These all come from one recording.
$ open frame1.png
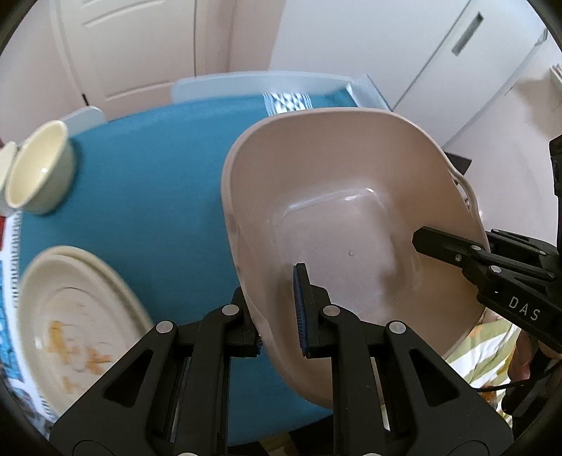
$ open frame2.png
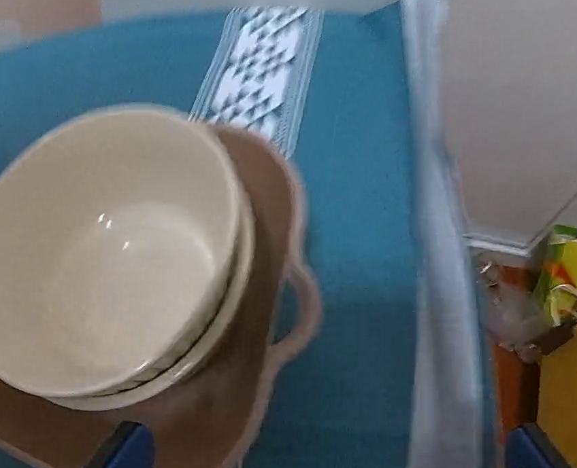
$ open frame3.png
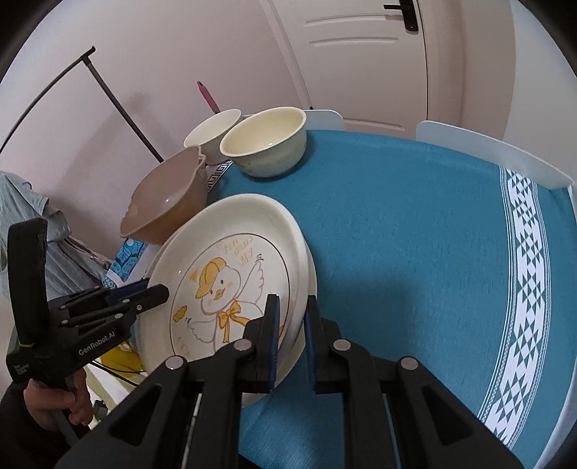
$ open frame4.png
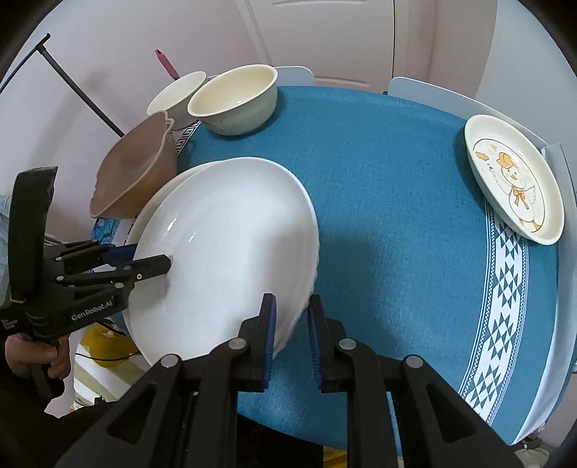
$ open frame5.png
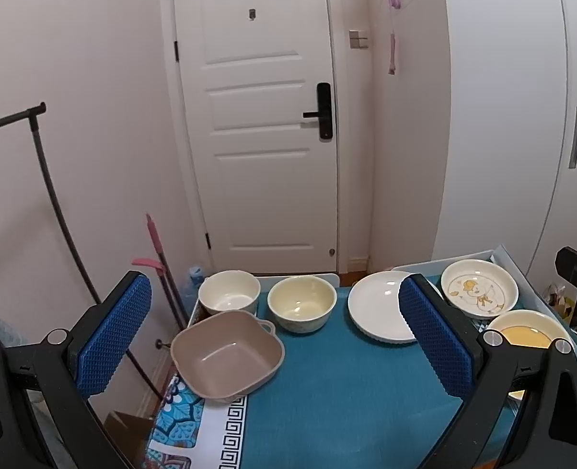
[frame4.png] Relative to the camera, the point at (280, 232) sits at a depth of 13.2 centimetres.
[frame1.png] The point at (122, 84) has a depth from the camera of 72.8 centimetres.
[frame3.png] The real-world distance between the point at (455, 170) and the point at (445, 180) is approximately 2.4 centimetres.
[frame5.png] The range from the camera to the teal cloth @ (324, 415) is 33.2 centimetres.
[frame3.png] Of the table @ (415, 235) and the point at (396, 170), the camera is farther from the point at (396, 170).
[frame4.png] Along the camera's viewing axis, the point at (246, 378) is 6.2 centimetres out.
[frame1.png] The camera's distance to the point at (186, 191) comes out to 16.6 centimetres.
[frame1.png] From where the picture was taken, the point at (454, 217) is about 11.6 centimetres away.
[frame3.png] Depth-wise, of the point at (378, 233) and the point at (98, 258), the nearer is the point at (378, 233).
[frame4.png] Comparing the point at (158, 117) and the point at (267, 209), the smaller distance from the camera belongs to the point at (267, 209).
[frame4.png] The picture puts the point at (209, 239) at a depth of 15.7 centimetres.
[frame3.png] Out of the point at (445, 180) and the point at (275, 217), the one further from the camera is the point at (445, 180).
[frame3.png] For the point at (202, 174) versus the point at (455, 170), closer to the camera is the point at (455, 170).
